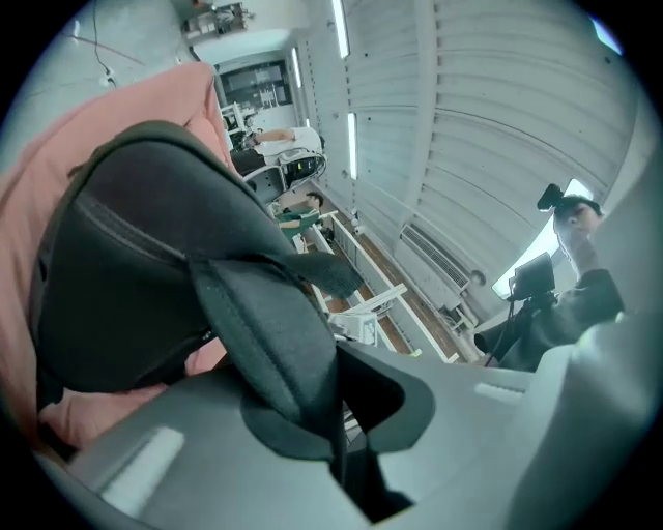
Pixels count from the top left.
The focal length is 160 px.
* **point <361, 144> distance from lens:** 2.83 meters.
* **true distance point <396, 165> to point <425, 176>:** 0.64 meters.
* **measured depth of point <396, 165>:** 2.29 meters.
